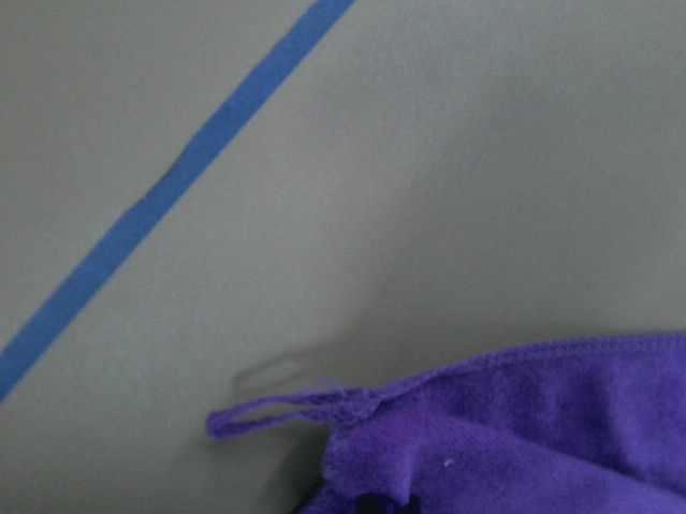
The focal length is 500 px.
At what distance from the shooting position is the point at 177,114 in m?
0.168

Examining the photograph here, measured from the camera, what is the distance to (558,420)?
0.586 ft

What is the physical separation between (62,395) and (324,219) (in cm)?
10.4

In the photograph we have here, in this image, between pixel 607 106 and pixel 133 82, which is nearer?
pixel 133 82

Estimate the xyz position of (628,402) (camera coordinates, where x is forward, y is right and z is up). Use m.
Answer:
(0.182, 0.105, -0.054)

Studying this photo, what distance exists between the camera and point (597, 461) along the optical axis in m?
0.179

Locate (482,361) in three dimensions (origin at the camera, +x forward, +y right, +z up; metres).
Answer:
(0.179, 0.050, -0.038)

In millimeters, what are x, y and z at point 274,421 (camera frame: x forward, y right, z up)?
(172, -24, -57)

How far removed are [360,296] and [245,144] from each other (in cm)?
6.7

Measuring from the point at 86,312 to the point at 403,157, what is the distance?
0.120m

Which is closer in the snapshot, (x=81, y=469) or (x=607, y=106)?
(x=81, y=469)

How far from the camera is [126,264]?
6.51 inches

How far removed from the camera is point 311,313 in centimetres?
17.5

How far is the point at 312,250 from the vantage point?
0.175 meters

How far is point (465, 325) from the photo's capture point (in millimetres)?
184

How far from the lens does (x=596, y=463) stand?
17.9 centimetres

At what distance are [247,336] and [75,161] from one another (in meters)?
0.081

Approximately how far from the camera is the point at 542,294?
7.40 inches

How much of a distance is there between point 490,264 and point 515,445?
0.209ft

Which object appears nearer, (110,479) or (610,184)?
(110,479)

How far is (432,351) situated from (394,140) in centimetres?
7.8
